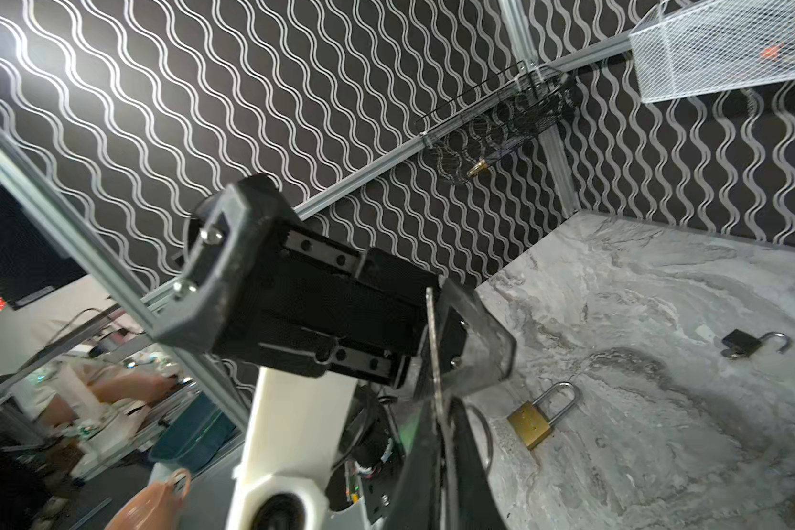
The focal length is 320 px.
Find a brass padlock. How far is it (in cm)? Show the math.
Pixel: (533, 425)
Opposite edges: (517, 435), (575, 385)
Apparent size = sqrt((575 - 517)**2 + (435 - 385)**2) = 77 px
Actual size ~ 12.0 cm
Depth = focal length * actual size / apparent size = 320 * 12.0 / 77 = 49.9 cm
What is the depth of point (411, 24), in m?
0.741
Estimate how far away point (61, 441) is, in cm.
95.6
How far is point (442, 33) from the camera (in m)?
0.776
